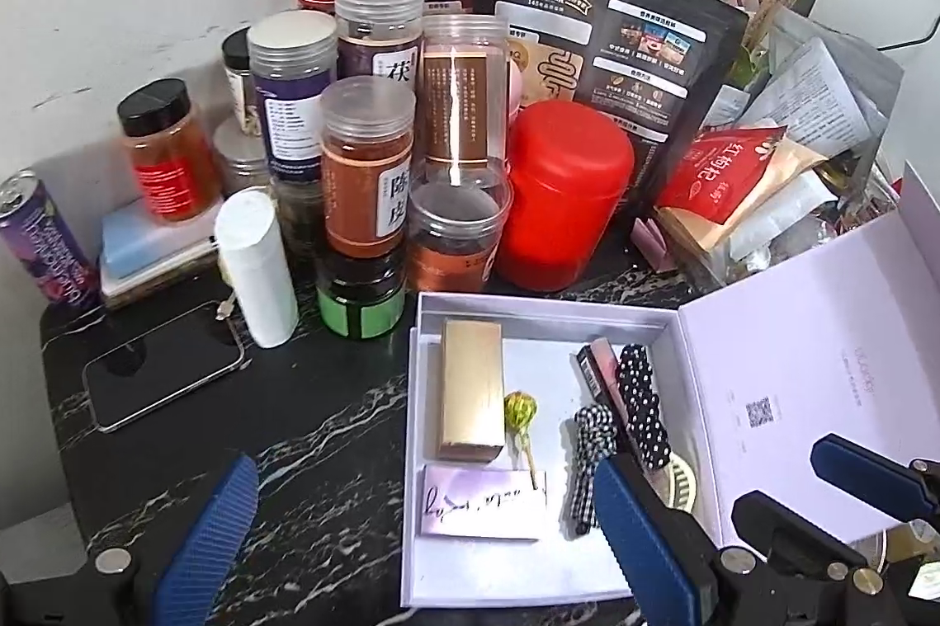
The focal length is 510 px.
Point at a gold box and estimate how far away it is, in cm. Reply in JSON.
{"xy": [470, 392], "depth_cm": 35.2}
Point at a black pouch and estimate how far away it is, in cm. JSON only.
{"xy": [603, 33], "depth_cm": 35.3}
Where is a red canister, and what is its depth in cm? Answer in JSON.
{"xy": [563, 194], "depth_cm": 35.4}
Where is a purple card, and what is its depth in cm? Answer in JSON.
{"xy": [479, 503], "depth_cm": 33.2}
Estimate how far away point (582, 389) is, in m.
0.401
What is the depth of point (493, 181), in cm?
33.8
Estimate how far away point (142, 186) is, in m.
0.354
